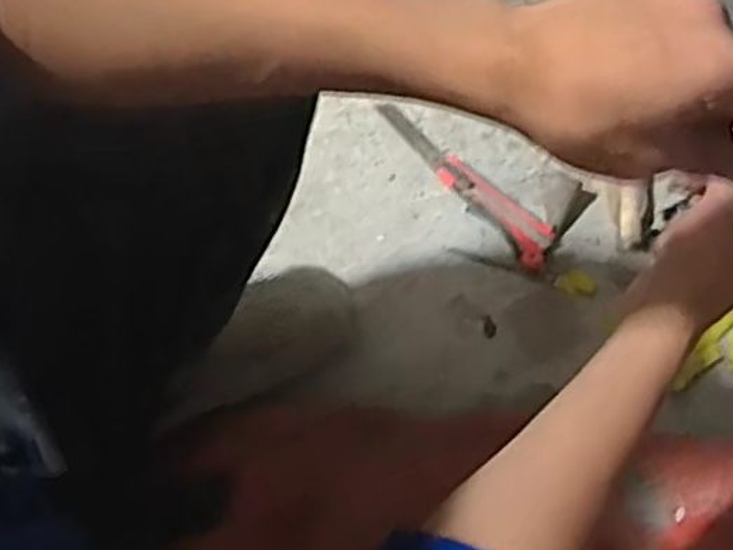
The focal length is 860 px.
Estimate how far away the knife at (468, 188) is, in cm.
76.3
